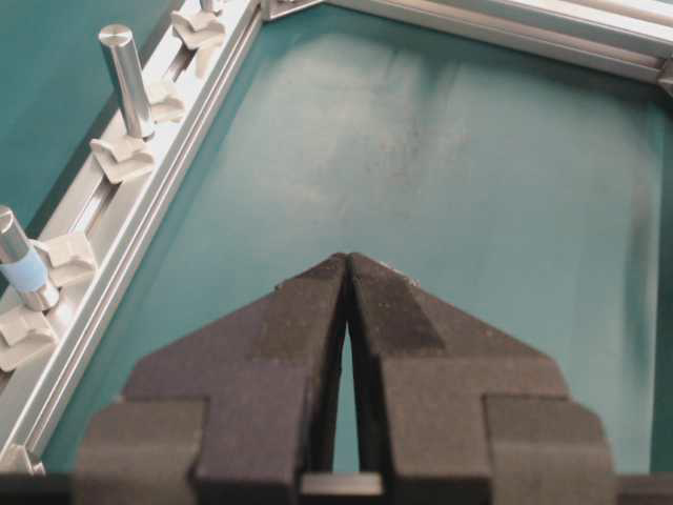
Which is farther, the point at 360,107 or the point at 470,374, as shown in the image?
the point at 360,107

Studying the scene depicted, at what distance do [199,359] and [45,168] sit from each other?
0.822ft

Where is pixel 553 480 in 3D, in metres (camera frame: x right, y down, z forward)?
(0.022, 0.022, 0.064)

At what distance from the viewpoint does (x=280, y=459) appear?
0.215 ft

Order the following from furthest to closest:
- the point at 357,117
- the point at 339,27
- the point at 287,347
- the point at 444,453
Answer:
the point at 339,27
the point at 357,117
the point at 287,347
the point at 444,453

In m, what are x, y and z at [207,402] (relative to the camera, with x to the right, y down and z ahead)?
(-0.013, 0.017, 0.073)

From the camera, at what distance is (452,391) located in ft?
0.243

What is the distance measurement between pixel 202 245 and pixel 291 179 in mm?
53

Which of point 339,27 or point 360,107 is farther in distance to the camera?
point 339,27

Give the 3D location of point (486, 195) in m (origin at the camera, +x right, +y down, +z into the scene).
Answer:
(0.075, -0.025, 0.313)

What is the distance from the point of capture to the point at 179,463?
0.214 feet

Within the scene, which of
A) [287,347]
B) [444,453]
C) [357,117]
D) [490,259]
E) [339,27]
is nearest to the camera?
[444,453]

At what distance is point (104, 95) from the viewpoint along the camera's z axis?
0.327 m

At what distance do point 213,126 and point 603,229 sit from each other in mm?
189

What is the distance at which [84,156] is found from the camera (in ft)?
1.011

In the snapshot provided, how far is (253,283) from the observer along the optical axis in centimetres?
28.1

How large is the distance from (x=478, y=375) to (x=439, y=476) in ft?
0.052

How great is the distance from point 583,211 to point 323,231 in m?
0.123

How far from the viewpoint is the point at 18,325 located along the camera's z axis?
0.763 ft

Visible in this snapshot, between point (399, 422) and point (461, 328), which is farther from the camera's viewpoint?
point (461, 328)

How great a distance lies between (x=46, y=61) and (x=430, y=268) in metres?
0.218

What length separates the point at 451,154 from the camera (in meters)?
0.324

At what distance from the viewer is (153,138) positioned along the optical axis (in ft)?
0.920
